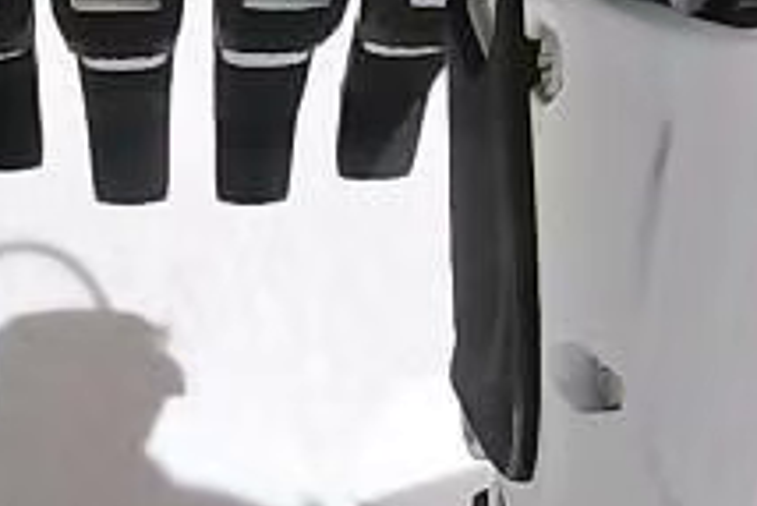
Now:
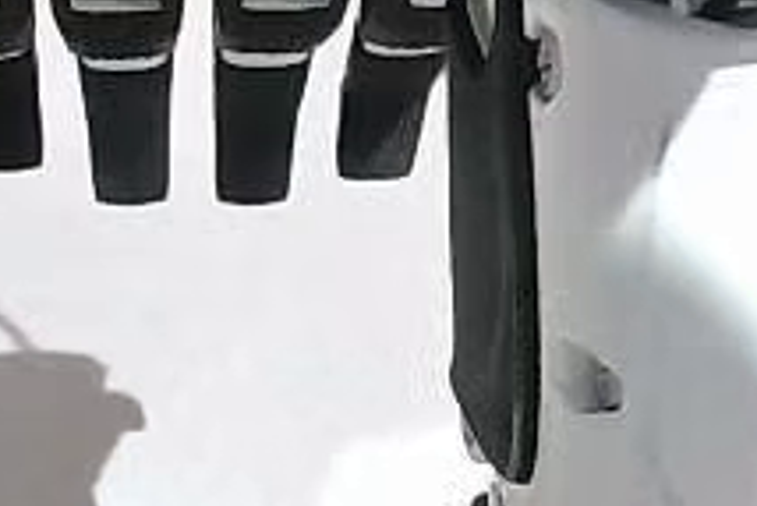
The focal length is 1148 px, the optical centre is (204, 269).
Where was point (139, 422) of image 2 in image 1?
[180, 388]
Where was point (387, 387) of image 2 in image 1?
[426, 346]
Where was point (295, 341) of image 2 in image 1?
[327, 293]
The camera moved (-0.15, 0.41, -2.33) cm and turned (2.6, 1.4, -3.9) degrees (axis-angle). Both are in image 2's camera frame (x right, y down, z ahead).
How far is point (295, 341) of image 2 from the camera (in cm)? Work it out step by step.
Match in image 1: (327, 293)
Lens distortion: small
With the camera's turn undone = (327, 293) rotated by (-2.6, -1.4, 3.9) degrees = (295, 352)
Shift in y = 352 - 341 = 11 px
Pixels from centre = 352 - 269 = 83 px
Depth = (focal length * move down - pixels from centre * move ahead) / shift = (1148 * 0.41 - 83 * (-2.33)) / 11 = (470.68 - (-193.39)) / 11 = 664.07 / 11 = 60.4 cm
